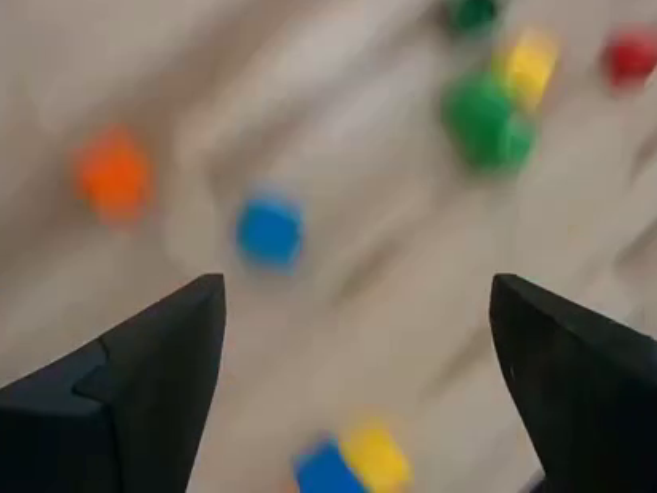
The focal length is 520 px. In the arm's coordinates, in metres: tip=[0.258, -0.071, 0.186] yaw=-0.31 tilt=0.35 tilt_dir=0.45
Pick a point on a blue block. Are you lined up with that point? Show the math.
Blue block: at (268, 235)
Spot straight below the gripper: (246, 208)
Offset right in the image ≈ 0.011 m
Offset up in the image ≈ -0.014 m
Image right, in the arm's axes = (cos(yaw), sin(yaw)) = (cos(-0.31), sin(-0.31)) = (0.952, -0.305)
Image up, in the arm's axes = (-sin(yaw), cos(yaw)) = (0.305, 0.952)
Move = offset right × image right + offset up × image up = 0.011 × (0.952, -0.305) + (-0.014) × (0.305, 0.952) = (0.006, -0.017) m
New position = tip + move = (0.258, -0.071) + (0.006, -0.017) = (0.264, -0.088) m
Length of the move = √(0.006² + (-0.017)²) = 0.018 m
Lined up (within 0.02 m)? 0.018 < 0.02, so yes
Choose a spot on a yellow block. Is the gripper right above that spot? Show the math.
Yellow block: at (527, 64)
Spot straight below the gripper: (246, 208)
Offset right in the image ≈ 0.168 m
Offset up in the image ≈ 0.084 m
Image right, in the arm's axes = (cos(yaw), sin(yaw)) = (cos(-0.31), sin(-0.31)) = (0.952, -0.305)
Image up, in the arm's axes = (-sin(yaw), cos(yaw)) = (0.305, 0.952)
Move = offset right × image right + offset up × image up = 0.168 × (0.952, -0.305) + 0.084 × (0.305, 0.952) = (0.186, 0.029) m
New position = tip + move = (0.258, -0.071) + (0.186, 0.029) = (0.444, -0.042) m
Length of the move = √(0.186² + 0.029²) = 0.188 m
Lined up (within 0.02 m)? 0.188 ≥ 0.02, so no
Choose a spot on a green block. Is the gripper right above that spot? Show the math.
Green block: at (491, 131)
Spot straight below the gripper: (246, 208)
Offset right in the image ≈ 0.150 m
Offset up in the image ≈ 0.045 m
Image right, in the arm's axes = (cos(yaw), sin(yaw)) = (cos(-0.31), sin(-0.31)) = (0.952, -0.305)
Image up, in the arm's axes = (-sin(yaw), cos(yaw)) = (0.305, 0.952)
Move = offset right × image right + offset up × image up = 0.150 × (0.952, -0.305) + 0.045 × (0.305, 0.952) = (0.157, -0.003) m
New position = tip + move = (0.258, -0.071) + (0.157, -0.003) = (0.415, -0.074) m
Length of the move = √(0.157² + (-0.003)²) = 0.157 m
Lined up (within 0.02 m)? 0.157 ≥ 0.02, so no
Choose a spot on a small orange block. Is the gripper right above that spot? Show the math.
Small orange block: at (112, 163)
Spot straight below the gripper: (246, 208)
Offset right in the image ≈ -0.072 m
Offset up in the image ≈ 0.026 m
Image right, in the arm's axes = (cos(yaw), sin(yaw)) = (cos(-0.31), sin(-0.31)) = (0.952, -0.305)
Image up, in the arm's axes = (-sin(yaw), cos(yaw)) = (0.305, 0.952)
Move = offset right × image right + offset up × image up = -0.072 × (0.952, -0.305) + 0.026 × (0.305, 0.952) = (-0.061, 0.047) m
New position = tip + move = (0.258, -0.071) + (-0.061, 0.047) = (0.197, -0.024) m
Length of the move = √((-0.061)² + 0.047²) = 0.077 m
Lined up (within 0.02 m)? 0.077 ≥ 0.02, so no
